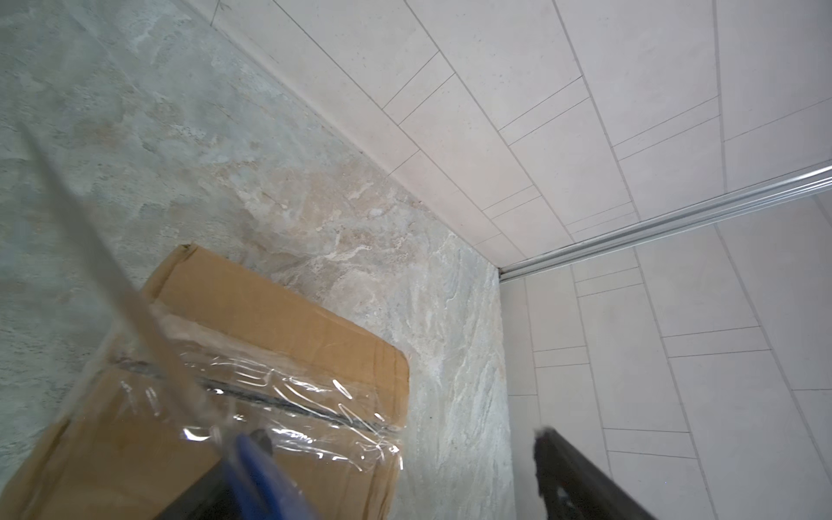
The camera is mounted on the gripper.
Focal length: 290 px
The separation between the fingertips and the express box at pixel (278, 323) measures 11.6 centimeters.
